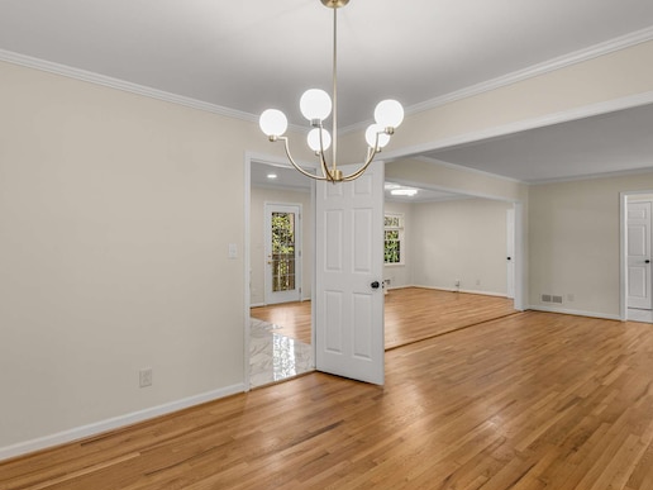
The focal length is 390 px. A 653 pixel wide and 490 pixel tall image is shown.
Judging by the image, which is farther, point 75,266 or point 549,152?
point 549,152

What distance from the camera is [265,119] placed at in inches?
88.4

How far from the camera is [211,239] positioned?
11.6 feet

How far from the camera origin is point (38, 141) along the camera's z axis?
2.77 m

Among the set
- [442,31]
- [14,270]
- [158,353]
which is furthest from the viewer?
[158,353]

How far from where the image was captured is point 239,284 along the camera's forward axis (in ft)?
12.2

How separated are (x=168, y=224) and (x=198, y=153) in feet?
2.19

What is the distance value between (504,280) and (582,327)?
341 cm

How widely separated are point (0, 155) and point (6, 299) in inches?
36.7

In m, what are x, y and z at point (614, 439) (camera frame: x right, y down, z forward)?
(2.03, 1.37, 2.66)

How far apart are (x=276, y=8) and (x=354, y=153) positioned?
2094mm

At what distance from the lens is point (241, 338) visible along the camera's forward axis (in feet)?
12.2

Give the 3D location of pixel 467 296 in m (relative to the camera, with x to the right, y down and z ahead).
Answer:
(3.50, 1.29, 9.57)

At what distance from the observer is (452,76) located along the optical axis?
2.87 meters

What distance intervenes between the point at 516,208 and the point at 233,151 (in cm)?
620

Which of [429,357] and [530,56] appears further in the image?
[429,357]

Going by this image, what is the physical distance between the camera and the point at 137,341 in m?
3.15

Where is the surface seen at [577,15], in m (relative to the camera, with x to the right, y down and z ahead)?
(1.37, -1.25, 2.10)

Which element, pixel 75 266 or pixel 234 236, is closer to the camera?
pixel 75 266

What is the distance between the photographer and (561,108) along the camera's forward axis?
2.61m

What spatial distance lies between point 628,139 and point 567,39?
10.2 ft

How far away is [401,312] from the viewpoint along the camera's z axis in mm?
7695

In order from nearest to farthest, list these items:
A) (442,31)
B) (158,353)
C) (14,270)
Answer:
(442,31) < (14,270) < (158,353)
